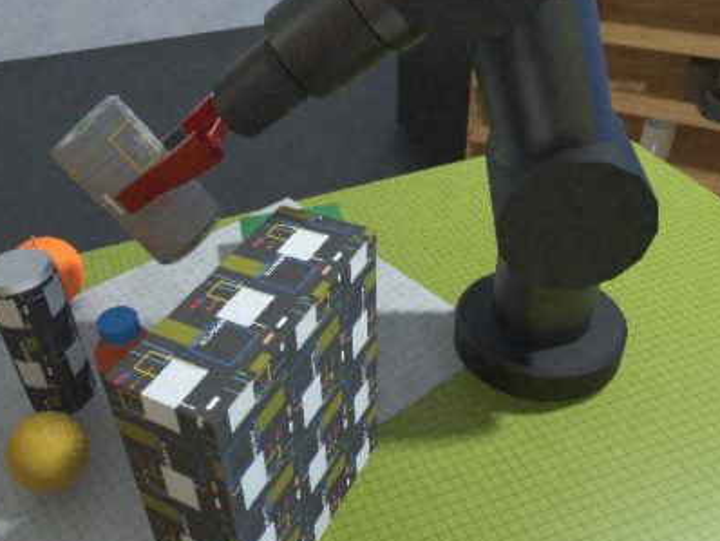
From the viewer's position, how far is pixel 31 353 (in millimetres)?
522

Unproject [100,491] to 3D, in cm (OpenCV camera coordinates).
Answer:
(-18.6, 15.9, 51.5)

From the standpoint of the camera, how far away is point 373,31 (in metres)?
0.444

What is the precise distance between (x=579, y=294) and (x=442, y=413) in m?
0.135

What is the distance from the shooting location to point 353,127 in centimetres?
285.0

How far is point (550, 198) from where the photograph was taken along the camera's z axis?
1.573 ft

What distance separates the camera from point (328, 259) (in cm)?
40.8

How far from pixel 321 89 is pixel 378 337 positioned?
245 millimetres

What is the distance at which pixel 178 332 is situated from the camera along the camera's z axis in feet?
1.189

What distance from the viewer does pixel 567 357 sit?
0.570 meters

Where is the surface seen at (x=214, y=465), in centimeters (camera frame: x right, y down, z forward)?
(-6.7, 9.0, 33.5)

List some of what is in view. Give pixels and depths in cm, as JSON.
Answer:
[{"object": "can", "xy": [123, 158], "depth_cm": 51.7}, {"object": "box", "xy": [254, 411], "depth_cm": 34.8}]

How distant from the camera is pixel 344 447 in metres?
0.483
